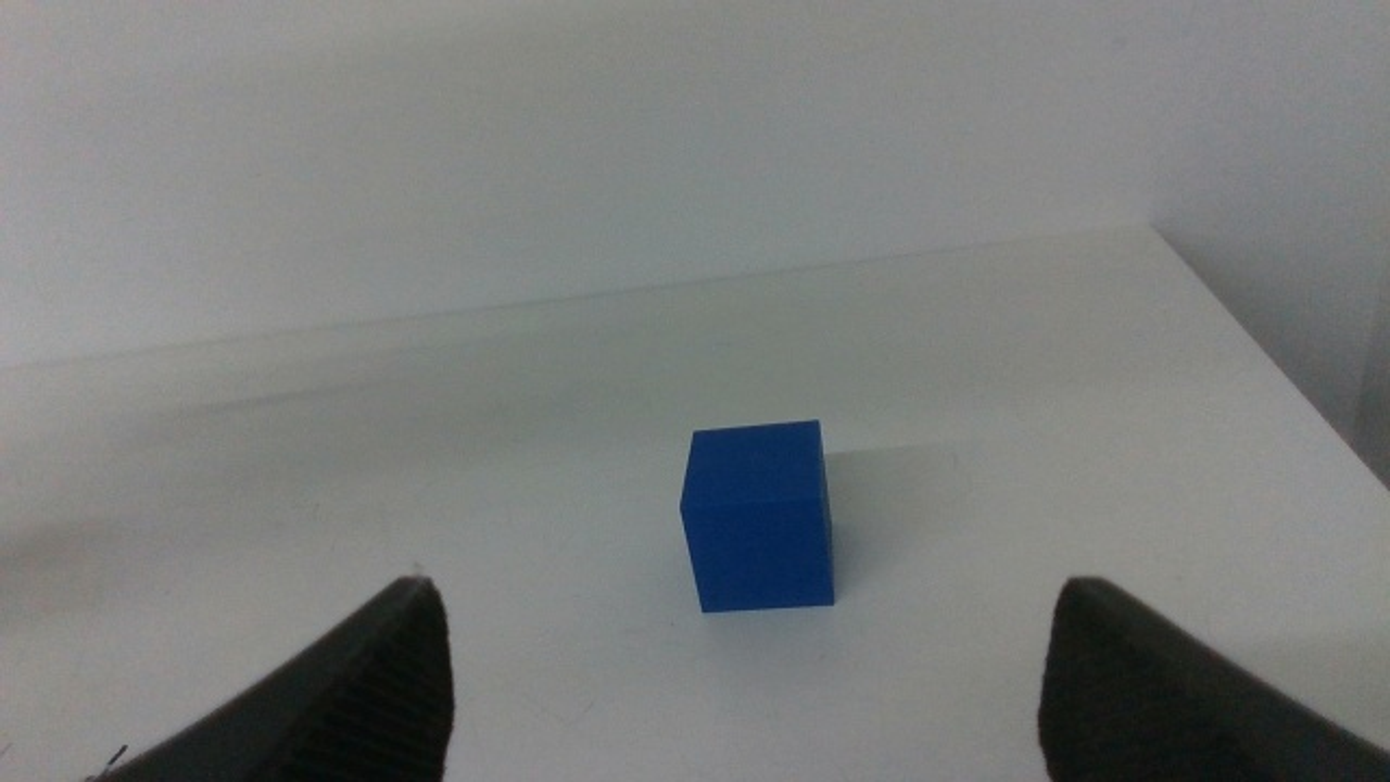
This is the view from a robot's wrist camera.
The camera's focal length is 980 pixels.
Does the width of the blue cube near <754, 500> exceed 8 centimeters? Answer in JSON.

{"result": false}

